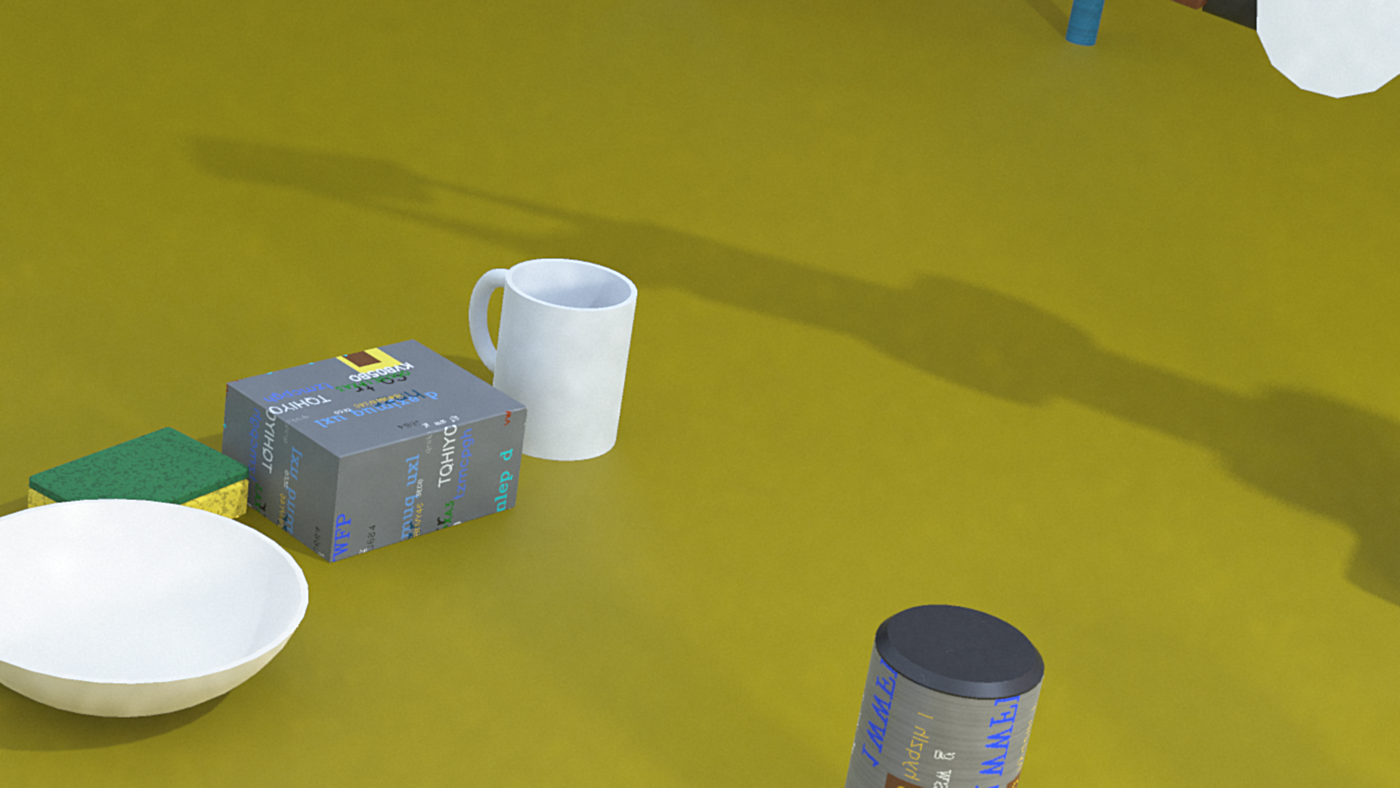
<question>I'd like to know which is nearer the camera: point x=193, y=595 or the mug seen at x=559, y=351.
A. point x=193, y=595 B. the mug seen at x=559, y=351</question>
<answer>A. point x=193, y=595</answer>
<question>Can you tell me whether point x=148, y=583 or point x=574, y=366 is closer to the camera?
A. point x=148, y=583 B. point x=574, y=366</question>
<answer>A. point x=148, y=583</answer>
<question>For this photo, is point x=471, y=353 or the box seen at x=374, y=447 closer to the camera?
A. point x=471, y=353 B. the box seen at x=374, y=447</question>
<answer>B. the box seen at x=374, y=447</answer>
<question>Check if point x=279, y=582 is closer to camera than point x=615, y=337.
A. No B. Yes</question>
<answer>B. Yes</answer>
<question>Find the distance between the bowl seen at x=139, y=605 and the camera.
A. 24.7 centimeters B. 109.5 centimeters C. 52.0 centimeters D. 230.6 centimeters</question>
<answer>B. 109.5 centimeters</answer>
